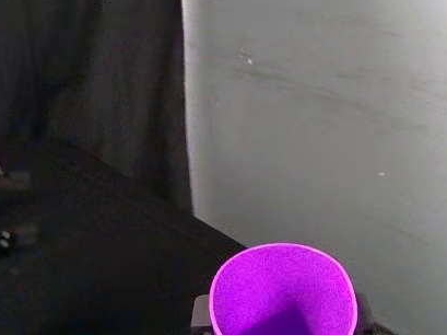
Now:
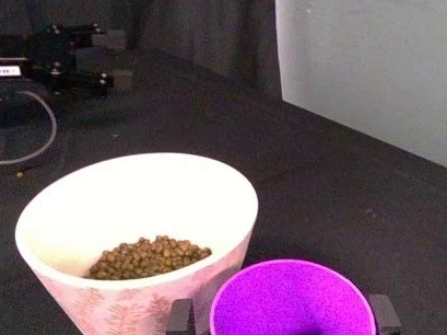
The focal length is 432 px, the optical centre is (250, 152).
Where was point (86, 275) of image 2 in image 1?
out of view
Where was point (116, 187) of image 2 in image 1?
out of view
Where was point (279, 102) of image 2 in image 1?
[187, 219]
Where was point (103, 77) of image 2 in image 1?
[5, 236]
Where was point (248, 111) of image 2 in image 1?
[157, 232]
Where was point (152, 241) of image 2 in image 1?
out of view
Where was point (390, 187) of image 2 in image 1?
hidden
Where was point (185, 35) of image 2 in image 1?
[93, 123]
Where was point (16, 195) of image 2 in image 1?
out of view
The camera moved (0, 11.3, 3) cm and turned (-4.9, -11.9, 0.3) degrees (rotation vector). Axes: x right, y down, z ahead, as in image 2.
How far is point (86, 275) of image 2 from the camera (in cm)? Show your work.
In image 1: out of view, so can't triangulate
Depth ~ 28.1 cm
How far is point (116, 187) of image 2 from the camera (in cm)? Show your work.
In image 1: out of view, so can't triangulate
Depth ~ 30.0 cm
